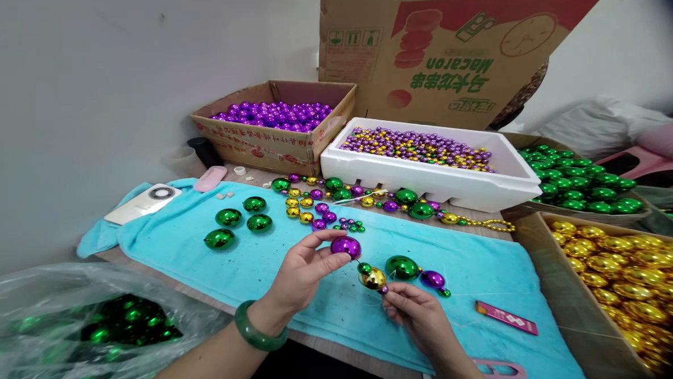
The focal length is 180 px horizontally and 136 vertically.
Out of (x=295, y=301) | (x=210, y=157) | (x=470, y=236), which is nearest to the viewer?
(x=295, y=301)

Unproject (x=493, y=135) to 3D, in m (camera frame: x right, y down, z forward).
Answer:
(0.488, -0.223, 0.625)

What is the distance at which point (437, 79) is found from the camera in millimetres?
674

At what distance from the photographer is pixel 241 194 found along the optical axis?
50.4cm

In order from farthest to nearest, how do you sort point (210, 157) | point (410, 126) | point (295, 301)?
point (410, 126) → point (210, 157) → point (295, 301)

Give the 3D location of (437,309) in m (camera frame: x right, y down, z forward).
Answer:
(0.136, 0.219, 0.262)

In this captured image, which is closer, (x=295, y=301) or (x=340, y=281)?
(x=295, y=301)

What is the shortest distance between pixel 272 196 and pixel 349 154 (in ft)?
0.885

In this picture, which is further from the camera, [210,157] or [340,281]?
[210,157]

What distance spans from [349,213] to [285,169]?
0.889ft

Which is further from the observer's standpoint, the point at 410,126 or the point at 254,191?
the point at 410,126

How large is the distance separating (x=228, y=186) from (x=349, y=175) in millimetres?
375

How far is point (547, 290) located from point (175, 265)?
2.446 ft

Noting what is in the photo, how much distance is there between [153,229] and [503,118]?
5.781 ft

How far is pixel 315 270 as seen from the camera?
0.620 feet

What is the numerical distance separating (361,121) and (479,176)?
1.430 ft

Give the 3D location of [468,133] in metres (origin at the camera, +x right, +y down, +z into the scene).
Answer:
(0.437, -0.250, 0.658)

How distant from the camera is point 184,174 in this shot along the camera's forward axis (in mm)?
547

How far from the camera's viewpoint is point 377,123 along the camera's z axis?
2.235 ft

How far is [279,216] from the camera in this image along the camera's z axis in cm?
45.4

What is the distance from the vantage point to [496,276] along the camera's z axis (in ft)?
1.311

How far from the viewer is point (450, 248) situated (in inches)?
17.11

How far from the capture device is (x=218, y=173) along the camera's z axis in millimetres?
554
